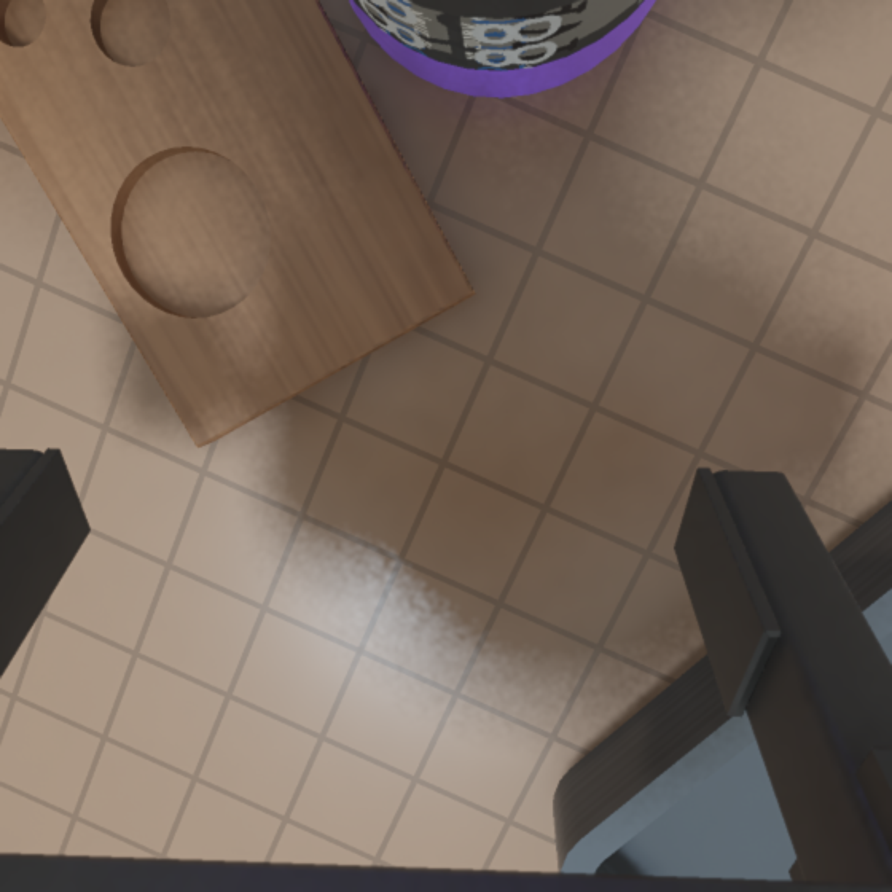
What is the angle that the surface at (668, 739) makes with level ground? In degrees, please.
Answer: 90
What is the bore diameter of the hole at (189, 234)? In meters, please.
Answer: 0.032
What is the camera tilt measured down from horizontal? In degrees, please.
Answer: 79
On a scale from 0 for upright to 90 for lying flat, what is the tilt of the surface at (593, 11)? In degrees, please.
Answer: 0
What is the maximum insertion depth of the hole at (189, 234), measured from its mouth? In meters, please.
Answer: 0.004
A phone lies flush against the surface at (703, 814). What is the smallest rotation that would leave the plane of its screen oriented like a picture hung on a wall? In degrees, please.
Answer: 90
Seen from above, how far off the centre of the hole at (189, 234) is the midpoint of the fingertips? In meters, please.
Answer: 0.060
